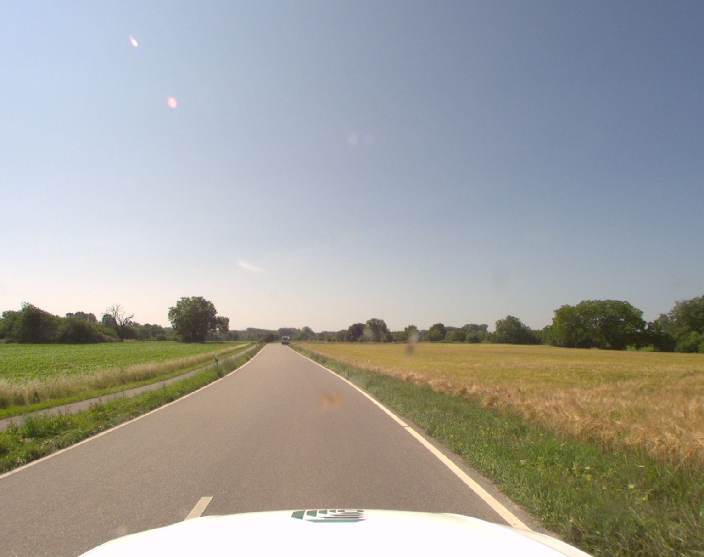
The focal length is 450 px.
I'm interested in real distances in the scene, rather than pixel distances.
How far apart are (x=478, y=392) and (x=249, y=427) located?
19.2ft

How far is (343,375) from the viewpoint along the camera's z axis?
21.4m

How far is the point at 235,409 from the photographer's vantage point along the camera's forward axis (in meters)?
10.6

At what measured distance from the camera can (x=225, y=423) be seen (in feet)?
28.0

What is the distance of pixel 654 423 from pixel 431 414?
3363mm

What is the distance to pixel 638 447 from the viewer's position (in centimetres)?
560

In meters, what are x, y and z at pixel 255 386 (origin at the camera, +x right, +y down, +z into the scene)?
(-3.76, 4.08, 16.60)

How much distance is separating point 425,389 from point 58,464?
10.3 meters

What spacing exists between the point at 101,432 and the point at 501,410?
807 centimetres

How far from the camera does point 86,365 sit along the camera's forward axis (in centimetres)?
3927

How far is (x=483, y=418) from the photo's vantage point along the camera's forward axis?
8014 mm

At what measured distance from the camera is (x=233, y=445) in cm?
662

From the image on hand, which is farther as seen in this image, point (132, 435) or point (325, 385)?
point (325, 385)

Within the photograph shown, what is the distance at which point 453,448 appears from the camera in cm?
619

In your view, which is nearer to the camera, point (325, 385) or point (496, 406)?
point (496, 406)

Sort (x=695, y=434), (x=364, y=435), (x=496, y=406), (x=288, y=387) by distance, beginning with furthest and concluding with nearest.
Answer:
1. (x=288, y=387)
2. (x=496, y=406)
3. (x=364, y=435)
4. (x=695, y=434)

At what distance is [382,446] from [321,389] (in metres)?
8.92

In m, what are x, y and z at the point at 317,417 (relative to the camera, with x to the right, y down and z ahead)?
(-0.75, 2.89, 9.06)

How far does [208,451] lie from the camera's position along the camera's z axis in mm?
6290

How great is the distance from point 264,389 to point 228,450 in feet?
31.2

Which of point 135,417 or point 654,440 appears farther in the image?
point 135,417

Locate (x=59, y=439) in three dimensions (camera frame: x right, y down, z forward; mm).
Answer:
(-5056, 2698, 7045)

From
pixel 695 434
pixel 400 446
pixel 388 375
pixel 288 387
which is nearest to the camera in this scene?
pixel 695 434
